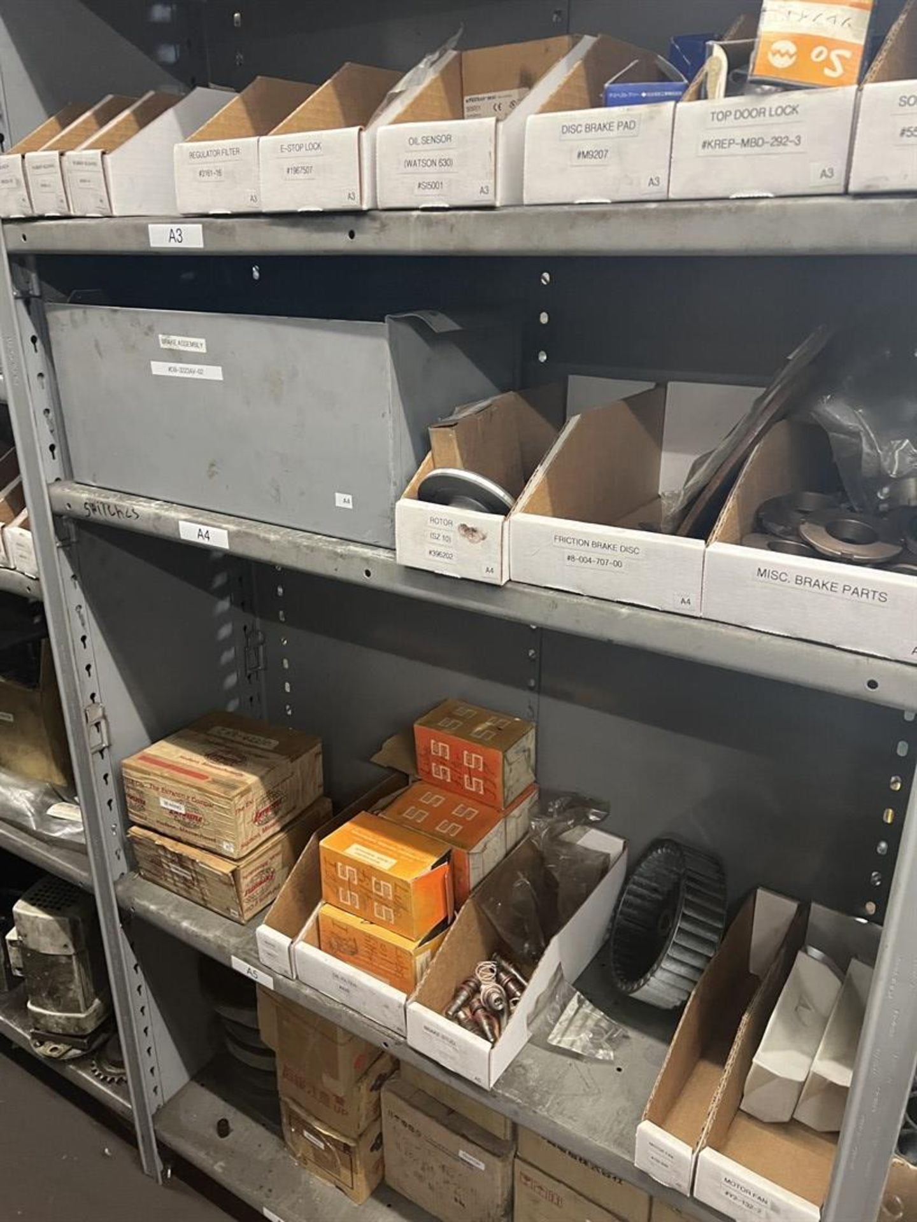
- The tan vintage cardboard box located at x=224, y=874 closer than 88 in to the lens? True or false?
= True.
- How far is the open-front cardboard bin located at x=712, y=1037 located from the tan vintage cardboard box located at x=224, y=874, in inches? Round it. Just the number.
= 26
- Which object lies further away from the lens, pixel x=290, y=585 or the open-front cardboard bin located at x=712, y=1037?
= pixel x=290, y=585
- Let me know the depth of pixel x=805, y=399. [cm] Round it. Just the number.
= 128
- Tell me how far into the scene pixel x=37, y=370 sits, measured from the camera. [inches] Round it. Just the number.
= 62
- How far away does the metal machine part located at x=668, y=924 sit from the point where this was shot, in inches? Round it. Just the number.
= 66
